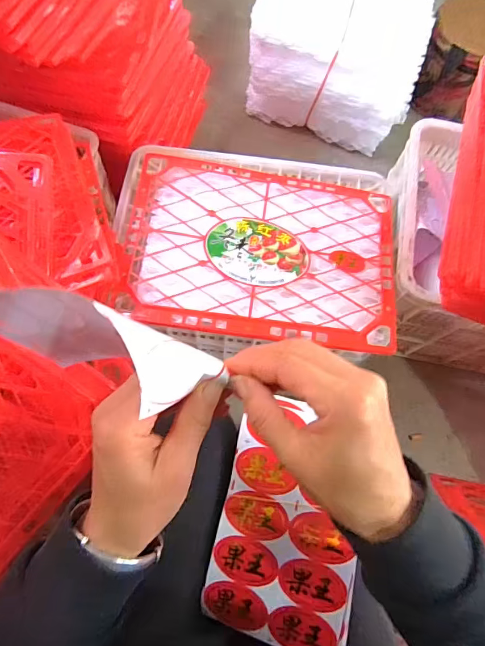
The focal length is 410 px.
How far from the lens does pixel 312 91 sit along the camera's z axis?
0.960 meters

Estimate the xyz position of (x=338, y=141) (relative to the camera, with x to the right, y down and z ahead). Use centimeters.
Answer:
(25.3, -48.1, 108.4)

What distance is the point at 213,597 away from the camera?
37.2cm

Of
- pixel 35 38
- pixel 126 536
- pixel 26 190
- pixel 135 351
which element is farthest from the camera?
pixel 35 38

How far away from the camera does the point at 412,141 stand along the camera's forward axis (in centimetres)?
72.9

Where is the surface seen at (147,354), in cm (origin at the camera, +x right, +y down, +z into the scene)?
(-5.0, 1.6, 21.4)

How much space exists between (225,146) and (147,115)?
0.389m

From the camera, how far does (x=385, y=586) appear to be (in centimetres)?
25.7

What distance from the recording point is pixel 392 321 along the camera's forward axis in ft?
1.975

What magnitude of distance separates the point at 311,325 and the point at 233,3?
1.284m

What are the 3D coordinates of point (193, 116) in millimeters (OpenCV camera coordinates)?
(-110, -460, 905)

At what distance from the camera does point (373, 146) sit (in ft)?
3.456

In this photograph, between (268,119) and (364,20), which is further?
(268,119)

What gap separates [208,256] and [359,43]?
2.098ft

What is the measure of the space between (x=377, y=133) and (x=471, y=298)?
0.602 metres

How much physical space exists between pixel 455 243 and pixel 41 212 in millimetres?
553

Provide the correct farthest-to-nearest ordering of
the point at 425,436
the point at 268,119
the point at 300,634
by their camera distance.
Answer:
the point at 268,119 > the point at 425,436 > the point at 300,634

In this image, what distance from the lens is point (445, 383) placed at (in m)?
0.939

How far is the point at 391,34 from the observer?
90.1cm

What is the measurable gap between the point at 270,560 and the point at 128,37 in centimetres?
76.1

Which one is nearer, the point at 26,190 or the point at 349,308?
the point at 26,190

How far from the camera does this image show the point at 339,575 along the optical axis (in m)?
0.350
